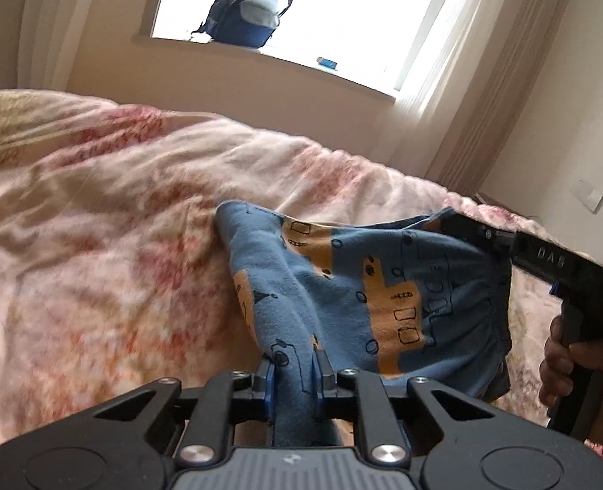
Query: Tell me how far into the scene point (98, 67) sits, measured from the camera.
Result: 119.9 cm
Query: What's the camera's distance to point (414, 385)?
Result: 8.5 cm
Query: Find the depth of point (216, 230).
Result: 26.1 cm
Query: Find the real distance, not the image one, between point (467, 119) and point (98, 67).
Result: 179.6 cm
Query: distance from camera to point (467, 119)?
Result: 135.5 cm
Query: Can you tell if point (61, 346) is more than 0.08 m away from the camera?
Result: Yes
